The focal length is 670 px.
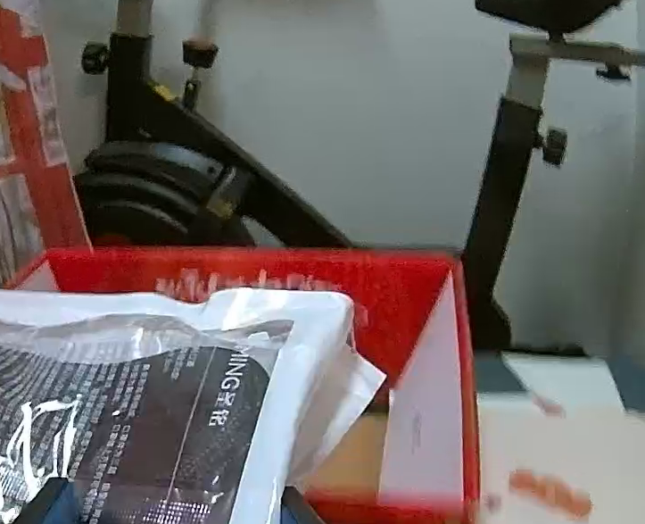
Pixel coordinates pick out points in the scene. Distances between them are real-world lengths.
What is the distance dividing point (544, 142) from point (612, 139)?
326 millimetres

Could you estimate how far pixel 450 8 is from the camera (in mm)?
1097

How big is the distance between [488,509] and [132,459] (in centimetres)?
30.5

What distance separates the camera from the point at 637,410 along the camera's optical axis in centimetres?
48.0

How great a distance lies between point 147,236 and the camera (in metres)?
1.052

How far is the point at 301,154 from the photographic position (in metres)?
1.254

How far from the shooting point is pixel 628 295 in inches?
45.18

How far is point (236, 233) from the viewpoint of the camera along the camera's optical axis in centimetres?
103.8

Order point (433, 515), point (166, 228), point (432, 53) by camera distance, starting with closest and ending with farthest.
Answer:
point (433, 515) → point (166, 228) → point (432, 53)

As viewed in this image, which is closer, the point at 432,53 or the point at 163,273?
the point at 163,273

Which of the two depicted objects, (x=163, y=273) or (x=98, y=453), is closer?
(x=98, y=453)

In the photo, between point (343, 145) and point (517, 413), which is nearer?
point (517, 413)

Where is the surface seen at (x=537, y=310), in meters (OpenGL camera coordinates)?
(0.434, -0.085, -1.286)

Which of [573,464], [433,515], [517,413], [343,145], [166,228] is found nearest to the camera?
[433,515]

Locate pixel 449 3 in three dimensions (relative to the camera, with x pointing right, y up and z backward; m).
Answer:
(0.236, 0.450, -1.093)

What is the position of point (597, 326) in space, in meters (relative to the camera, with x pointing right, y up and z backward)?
(0.562, -0.113, -1.267)

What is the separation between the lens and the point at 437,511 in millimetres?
232

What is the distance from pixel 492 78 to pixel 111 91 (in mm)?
646

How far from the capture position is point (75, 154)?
1.075m

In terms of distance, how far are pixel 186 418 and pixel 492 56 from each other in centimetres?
108.5

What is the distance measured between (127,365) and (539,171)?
1.120 m

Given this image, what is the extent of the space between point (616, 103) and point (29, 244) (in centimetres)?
100.1

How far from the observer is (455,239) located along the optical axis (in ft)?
4.095
